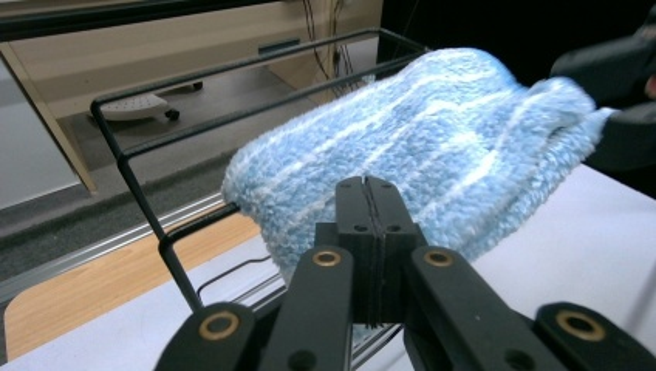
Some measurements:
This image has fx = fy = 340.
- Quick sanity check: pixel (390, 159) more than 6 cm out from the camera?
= yep
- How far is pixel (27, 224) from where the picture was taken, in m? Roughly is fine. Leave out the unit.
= 1.18
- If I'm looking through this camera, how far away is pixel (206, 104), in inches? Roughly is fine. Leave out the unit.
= 72
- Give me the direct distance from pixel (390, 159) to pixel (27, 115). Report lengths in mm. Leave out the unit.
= 1327
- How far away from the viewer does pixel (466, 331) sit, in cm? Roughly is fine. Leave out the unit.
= 5
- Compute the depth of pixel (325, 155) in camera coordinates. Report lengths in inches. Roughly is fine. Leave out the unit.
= 5
